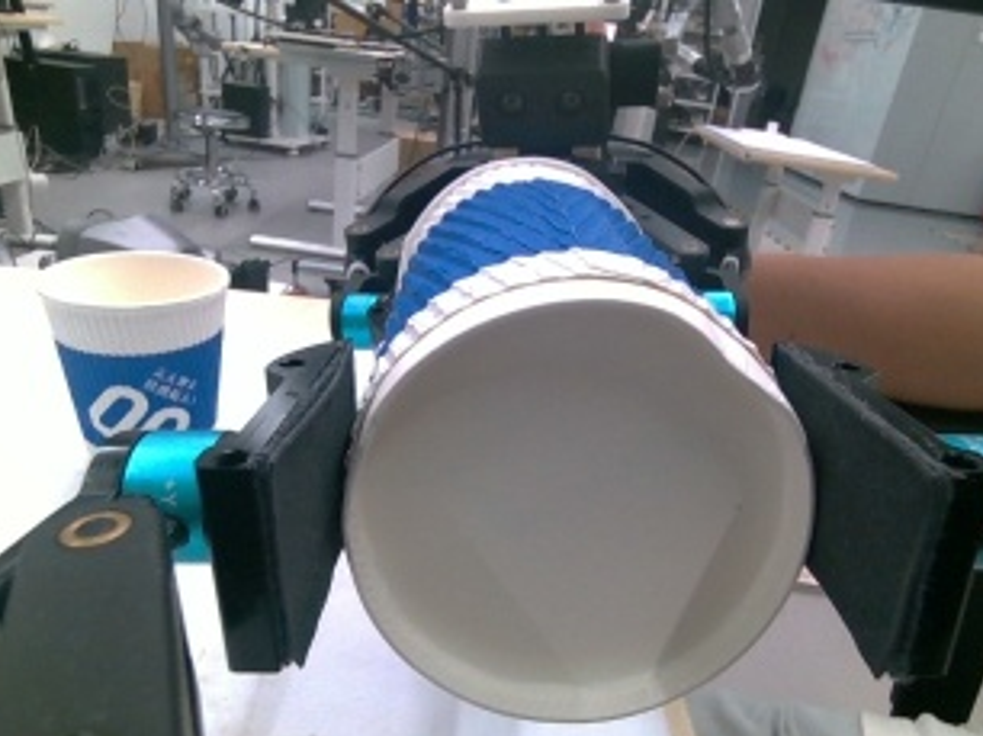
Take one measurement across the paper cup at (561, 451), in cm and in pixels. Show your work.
Real size ≈ 5.8 cm
Edges: (377, 623), (711, 312)
Size in pixels = sqrt((711 - 377)^2 + (623 - 312)^2) = 456 px
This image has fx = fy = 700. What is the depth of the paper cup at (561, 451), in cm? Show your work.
Distance from the camera = focal length * real size / size in pixels = 700 * 5.8 / 456 = 8.9 cm
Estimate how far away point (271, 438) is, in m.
0.076
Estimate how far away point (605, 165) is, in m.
0.224
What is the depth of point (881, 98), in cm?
400.3
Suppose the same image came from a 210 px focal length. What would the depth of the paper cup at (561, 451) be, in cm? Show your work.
Distance from the camera = focal length * real size / size in pixels = 210 * 5.8 / 456 = 2.7 cm
